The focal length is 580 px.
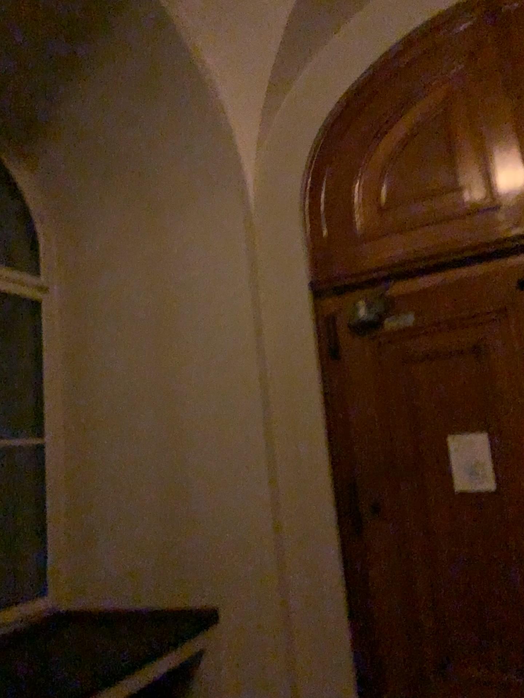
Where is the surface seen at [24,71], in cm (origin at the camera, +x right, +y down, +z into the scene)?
(-146, -168, 359)

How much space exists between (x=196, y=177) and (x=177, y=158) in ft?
0.60

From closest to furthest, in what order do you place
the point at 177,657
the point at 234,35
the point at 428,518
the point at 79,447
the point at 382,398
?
the point at 177,657 < the point at 428,518 < the point at 382,398 < the point at 234,35 < the point at 79,447

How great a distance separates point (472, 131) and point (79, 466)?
324 centimetres

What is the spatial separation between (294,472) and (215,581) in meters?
0.80

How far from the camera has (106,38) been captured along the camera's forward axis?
3463mm

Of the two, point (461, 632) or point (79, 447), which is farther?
point (79, 447)

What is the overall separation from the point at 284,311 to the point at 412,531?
4.99 ft

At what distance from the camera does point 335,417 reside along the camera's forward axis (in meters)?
3.59

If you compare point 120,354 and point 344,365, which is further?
point 120,354

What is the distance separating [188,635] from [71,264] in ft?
8.38

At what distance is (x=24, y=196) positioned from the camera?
412 cm

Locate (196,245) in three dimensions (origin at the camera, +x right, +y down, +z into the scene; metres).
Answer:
(-0.43, -0.64, 3.86)

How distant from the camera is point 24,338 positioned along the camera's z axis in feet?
13.7

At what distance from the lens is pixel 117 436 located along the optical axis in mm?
3826

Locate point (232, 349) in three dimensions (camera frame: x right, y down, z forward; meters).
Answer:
(-0.18, 0.05, 3.67)

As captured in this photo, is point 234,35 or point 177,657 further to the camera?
point 234,35

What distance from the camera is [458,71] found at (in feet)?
11.5

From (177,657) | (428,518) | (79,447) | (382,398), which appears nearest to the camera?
(177,657)

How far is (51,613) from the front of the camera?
3557mm

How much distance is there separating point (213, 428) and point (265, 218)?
1438 millimetres

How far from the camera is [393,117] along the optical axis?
3.66m

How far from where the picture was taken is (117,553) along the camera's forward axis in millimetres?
3699
